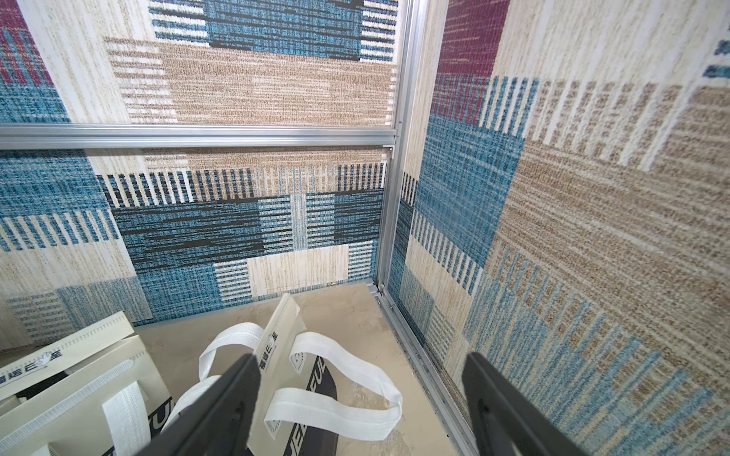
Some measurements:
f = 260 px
Prompt: In this photo, does point (x=589, y=151) lie less than 100 mm from the point the shot was taken from?
(A) No
(B) Yes
Response: (A)

Prompt: Point (x=89, y=32) is how far from point (x=589, y=151)?
(A) 642 mm
(B) 341 mm
Response: (A)

Prompt: Can you tell if point (x=337, y=98) is more than 330 mm away from the camera?
(A) No
(B) Yes
Response: (B)

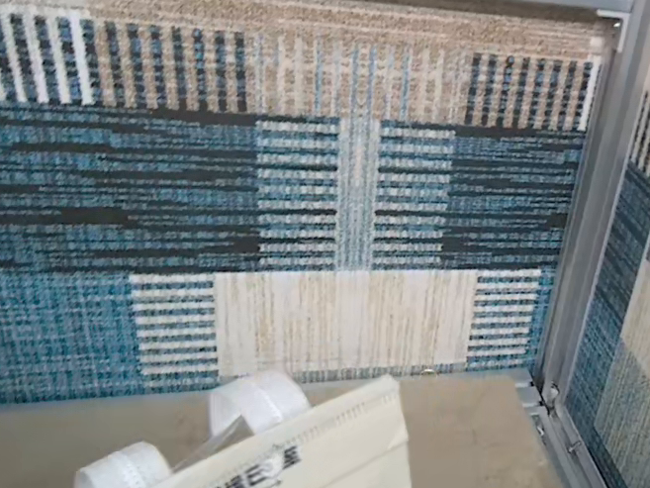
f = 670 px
Prompt: In this photo, does point (x=443, y=473) lie less than 300 mm from the point the shot was taken from?
(A) Yes
(B) No
Response: (B)

Prompt: Point (x=218, y=20) is how far from point (x=475, y=91)?
(A) 100 mm
(B) 215 mm
Response: (B)

Prompt: Can you tell if point (x=586, y=192) is more than 400 mm away from the camera?
(A) Yes
(B) No
Response: (A)

